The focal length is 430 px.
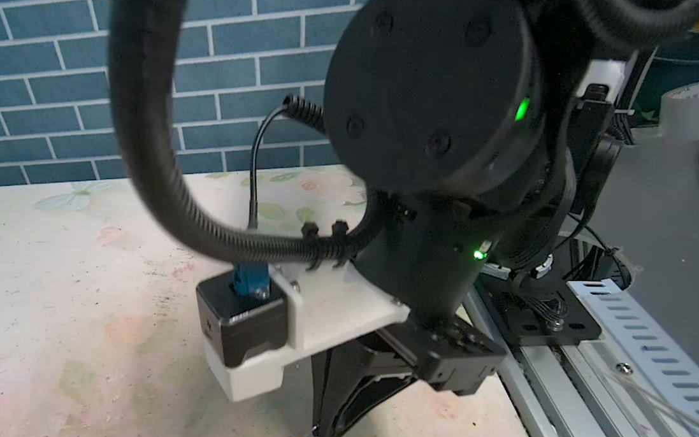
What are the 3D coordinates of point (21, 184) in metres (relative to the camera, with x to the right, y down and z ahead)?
(-0.547, -0.061, 0.630)

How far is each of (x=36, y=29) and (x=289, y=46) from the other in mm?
345

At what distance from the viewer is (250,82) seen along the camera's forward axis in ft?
2.081

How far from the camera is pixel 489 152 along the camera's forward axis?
4.92 inches

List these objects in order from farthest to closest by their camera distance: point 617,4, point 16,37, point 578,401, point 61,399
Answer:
1. point 16,37
2. point 578,401
3. point 61,399
4. point 617,4

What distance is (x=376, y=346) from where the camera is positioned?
21.0 centimetres

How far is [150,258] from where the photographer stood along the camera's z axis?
439 mm

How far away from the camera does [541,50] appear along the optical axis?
0.420 feet

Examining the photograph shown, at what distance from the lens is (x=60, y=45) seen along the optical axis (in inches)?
22.07

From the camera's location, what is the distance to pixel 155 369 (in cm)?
31.3

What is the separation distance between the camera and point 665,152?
0.689 m

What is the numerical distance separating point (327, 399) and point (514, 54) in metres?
0.169

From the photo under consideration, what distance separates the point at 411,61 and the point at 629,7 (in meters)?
0.043

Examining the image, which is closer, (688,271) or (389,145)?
(389,145)

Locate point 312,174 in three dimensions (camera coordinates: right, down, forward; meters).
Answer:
(-0.058, -0.052, 0.626)

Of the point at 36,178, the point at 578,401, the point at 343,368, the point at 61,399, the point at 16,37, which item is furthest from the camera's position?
the point at 36,178

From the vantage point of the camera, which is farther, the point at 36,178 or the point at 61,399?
the point at 36,178

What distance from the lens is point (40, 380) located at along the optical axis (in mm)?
290

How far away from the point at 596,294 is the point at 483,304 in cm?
10.1

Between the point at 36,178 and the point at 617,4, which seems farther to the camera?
the point at 36,178

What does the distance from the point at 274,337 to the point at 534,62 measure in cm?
10.7

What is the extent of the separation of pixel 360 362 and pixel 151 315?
0.245 m

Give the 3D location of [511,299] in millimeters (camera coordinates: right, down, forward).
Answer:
(128, 68, 397)
